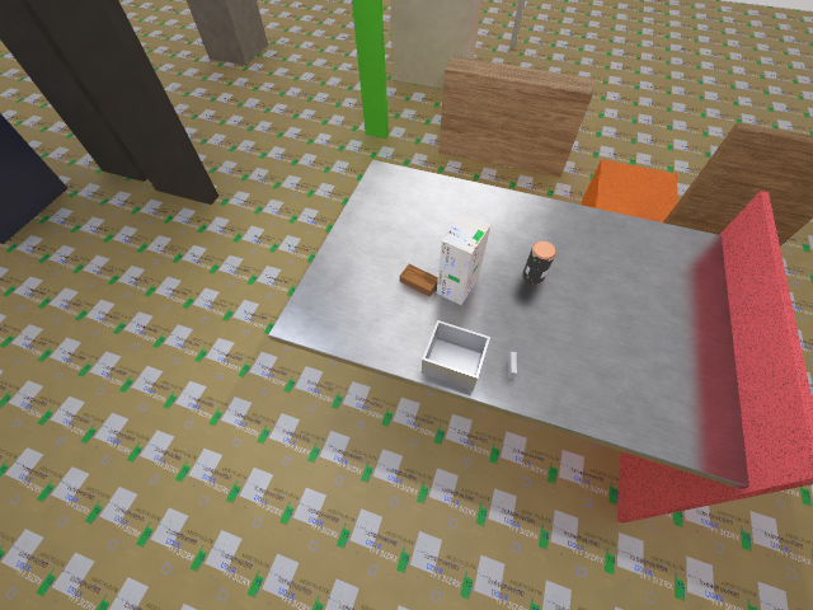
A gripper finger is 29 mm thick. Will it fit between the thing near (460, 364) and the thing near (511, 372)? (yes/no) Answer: Yes
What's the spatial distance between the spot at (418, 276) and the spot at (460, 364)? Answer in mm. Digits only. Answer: 290
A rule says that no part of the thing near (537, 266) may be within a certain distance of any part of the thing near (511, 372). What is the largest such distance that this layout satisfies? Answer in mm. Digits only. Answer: 258
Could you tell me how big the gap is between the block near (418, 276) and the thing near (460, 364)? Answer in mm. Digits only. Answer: 129
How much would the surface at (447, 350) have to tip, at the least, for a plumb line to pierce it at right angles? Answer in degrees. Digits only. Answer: 0
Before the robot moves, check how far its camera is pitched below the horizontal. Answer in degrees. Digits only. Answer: 57
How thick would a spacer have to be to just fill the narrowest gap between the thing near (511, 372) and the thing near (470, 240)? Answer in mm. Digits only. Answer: 199
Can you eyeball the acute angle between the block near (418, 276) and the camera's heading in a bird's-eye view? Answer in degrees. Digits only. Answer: 58
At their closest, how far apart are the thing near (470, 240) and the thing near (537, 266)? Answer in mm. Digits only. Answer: 134
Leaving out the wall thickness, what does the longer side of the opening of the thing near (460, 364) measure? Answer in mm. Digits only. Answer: 128
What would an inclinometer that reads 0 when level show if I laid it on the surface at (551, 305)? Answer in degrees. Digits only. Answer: 0
